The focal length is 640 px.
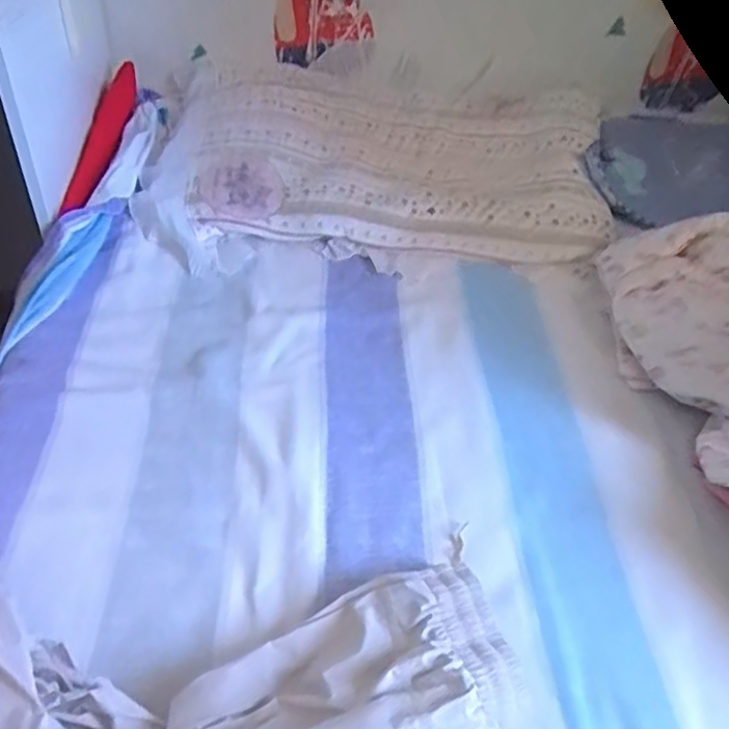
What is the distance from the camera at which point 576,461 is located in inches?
29.83

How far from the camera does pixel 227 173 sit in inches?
38.76

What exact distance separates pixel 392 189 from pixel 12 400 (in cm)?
61.3

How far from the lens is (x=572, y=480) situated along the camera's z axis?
737 millimetres

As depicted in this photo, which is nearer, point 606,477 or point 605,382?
point 606,477

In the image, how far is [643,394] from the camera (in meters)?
0.831

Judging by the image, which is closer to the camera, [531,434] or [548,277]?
[531,434]

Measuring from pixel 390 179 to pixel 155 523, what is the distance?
0.645 m

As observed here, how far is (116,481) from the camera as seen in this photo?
26.58 inches

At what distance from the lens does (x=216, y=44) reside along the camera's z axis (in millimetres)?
1150

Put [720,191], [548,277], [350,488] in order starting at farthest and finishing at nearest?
[720,191], [548,277], [350,488]

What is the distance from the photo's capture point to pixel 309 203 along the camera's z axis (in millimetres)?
983

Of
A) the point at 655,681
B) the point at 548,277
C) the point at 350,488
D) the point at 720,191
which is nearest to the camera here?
the point at 655,681

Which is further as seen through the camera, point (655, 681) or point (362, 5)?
point (362, 5)

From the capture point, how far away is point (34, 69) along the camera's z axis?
32.47 inches

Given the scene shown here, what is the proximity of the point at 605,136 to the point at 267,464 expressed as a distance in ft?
2.774

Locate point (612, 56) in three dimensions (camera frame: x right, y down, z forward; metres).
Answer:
(0.458, -0.570, 1.192)

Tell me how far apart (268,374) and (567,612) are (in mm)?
429

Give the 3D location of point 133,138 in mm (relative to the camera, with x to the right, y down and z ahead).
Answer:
(-369, -360, 1028)

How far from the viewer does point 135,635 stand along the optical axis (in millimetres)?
580

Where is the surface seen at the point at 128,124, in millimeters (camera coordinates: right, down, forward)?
(-383, -390, 1046)

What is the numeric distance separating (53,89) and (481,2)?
0.734 m

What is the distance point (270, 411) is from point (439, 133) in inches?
24.55
